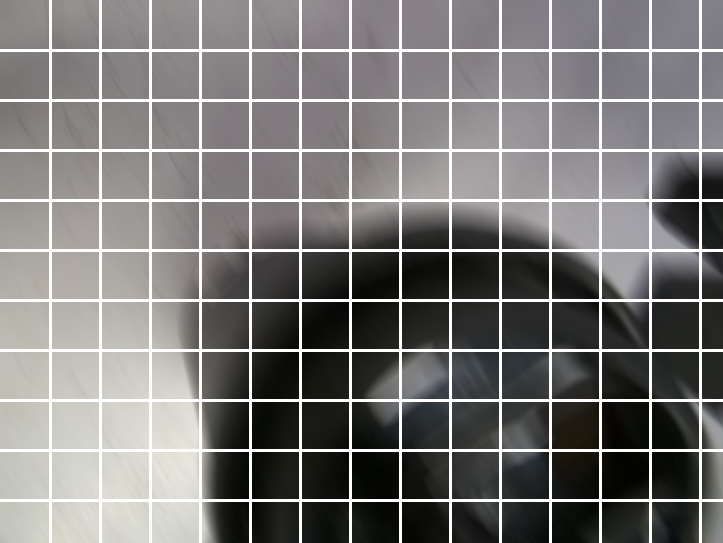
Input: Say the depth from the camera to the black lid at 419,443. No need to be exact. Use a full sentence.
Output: From the lens, the black lid at 419,443 is about 10 cm away.
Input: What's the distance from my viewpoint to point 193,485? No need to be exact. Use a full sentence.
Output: Measured from the camera, point 193,485 is 21 cm away.
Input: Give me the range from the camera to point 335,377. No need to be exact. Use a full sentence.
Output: The distance from the camera to point 335,377 comes out to 10 cm.
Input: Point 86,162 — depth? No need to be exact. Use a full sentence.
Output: In camera coordinates, point 86,162 has a depth of 18 cm.
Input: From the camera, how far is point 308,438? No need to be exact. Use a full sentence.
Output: The distance between the lens and point 308,438 is 10 cm.
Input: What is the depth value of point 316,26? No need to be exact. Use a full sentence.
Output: Along the camera's viewing axis, point 316,26 is 21 cm out.
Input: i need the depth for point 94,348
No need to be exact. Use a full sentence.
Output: Point 94,348 sits 19 cm from the camera.
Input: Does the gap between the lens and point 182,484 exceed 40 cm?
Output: No
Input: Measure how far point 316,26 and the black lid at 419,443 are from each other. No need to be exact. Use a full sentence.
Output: The real-world distance between point 316,26 and the black lid at 419,443 is approximately 16 cm.
